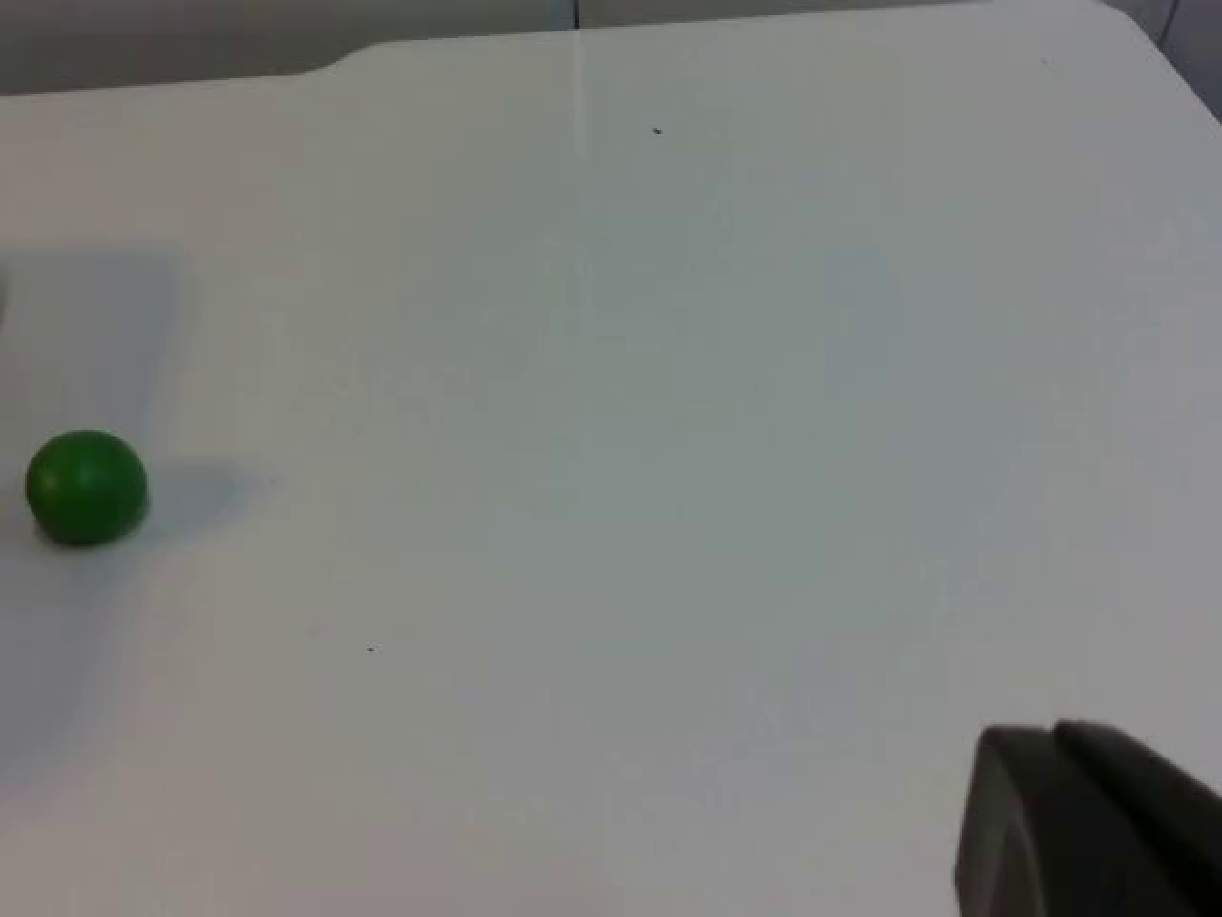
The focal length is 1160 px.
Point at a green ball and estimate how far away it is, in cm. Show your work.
Pixel: (86, 482)
Edges: (85, 430), (85, 545)
Apparent size = 545 - 430 = 115 px
True size ~ 4.7 cm
Depth = focal length * true size / apparent size = 1160 * 4.7 / 115 = 47.4 cm
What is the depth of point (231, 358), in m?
0.555
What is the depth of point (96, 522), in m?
0.472
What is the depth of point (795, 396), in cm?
54.2
